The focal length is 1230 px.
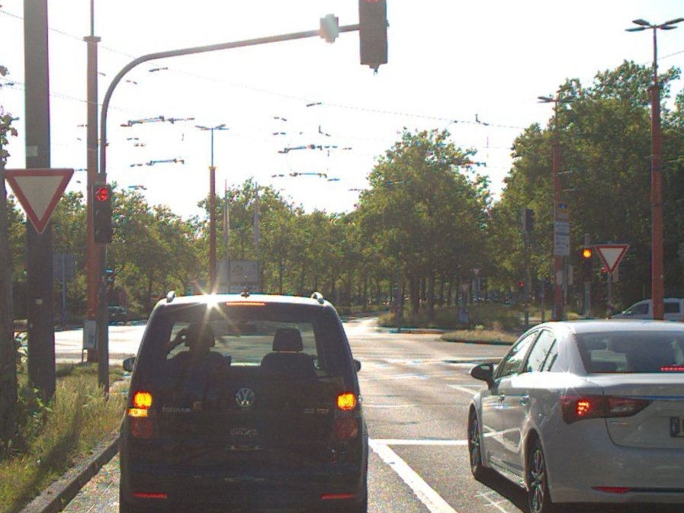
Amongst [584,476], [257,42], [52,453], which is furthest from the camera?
[257,42]

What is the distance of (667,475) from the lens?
26.9 feet

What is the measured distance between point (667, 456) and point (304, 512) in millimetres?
2413

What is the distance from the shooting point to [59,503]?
357 inches

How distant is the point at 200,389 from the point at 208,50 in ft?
34.5

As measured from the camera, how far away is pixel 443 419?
1798cm

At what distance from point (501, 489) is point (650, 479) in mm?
2891

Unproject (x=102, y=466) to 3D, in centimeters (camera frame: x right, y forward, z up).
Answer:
(-228, 1155, -191)

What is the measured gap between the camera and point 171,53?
58.2ft

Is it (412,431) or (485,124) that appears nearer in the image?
(412,431)

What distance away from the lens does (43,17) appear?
1440 cm

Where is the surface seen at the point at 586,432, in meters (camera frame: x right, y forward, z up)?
(1.65, 8.43, -1.14)

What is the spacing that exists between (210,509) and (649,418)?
2.97m

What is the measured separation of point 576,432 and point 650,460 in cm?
53

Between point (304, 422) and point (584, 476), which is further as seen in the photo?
point (584, 476)

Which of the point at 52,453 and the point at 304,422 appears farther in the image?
the point at 52,453

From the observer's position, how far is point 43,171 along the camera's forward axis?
14.3 meters

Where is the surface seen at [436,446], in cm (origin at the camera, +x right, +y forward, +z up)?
(109, 1427, -209)

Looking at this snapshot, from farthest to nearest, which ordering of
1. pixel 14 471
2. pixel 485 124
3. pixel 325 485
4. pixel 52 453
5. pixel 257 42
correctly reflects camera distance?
pixel 485 124 > pixel 257 42 > pixel 52 453 > pixel 14 471 > pixel 325 485

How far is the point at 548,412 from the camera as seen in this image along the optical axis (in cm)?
904

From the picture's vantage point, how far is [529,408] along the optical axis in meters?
9.59

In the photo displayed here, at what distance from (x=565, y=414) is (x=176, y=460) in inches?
108

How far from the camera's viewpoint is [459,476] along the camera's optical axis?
11.7 m
